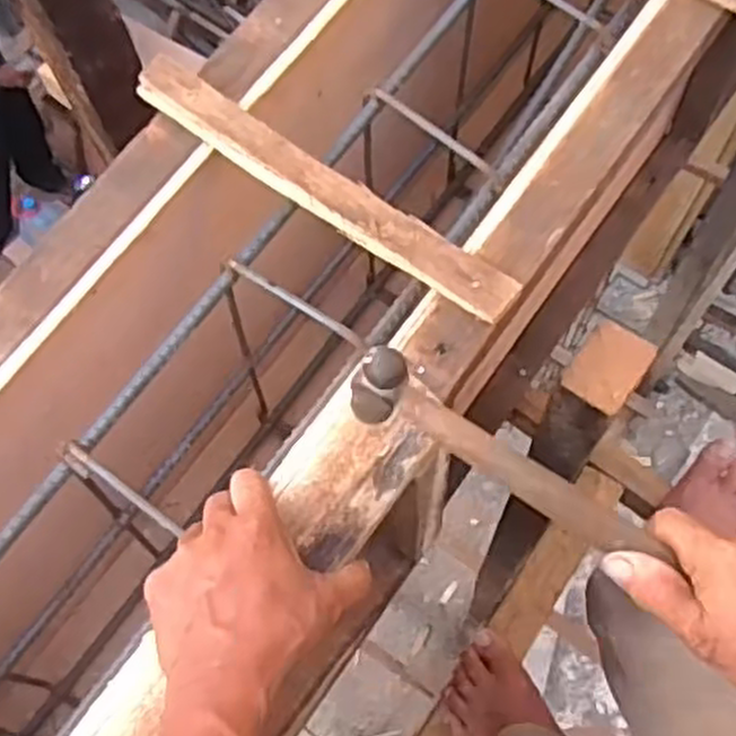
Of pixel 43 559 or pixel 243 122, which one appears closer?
pixel 243 122

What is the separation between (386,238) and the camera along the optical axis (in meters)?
0.615

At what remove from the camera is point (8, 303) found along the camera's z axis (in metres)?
0.626

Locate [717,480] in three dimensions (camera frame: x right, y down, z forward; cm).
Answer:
(37.2, 12.2, 91.9)

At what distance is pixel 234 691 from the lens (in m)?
0.438

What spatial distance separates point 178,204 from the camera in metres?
0.671

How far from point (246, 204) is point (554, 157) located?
0.245m

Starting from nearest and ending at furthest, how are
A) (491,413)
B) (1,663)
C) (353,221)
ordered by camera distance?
1. (353,221)
2. (1,663)
3. (491,413)

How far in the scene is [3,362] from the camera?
2.007 feet

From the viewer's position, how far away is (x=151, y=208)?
654 mm

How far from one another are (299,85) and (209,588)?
1.459 ft

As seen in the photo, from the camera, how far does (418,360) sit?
0.599 m

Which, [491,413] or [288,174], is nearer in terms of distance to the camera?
[288,174]

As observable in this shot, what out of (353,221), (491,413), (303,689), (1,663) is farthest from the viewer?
(491,413)

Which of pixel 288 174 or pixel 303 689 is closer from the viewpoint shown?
pixel 288 174

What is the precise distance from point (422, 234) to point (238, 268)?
149 mm

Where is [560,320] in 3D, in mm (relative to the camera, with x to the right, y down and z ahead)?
(230, -55, 1038)

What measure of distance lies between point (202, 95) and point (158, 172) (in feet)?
0.219

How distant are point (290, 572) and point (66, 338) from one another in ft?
0.878

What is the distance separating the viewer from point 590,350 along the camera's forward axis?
69.1 centimetres

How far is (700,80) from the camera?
1036mm

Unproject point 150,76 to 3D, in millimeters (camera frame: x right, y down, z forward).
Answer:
(-167, -223, 677)

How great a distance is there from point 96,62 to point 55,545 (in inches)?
18.71
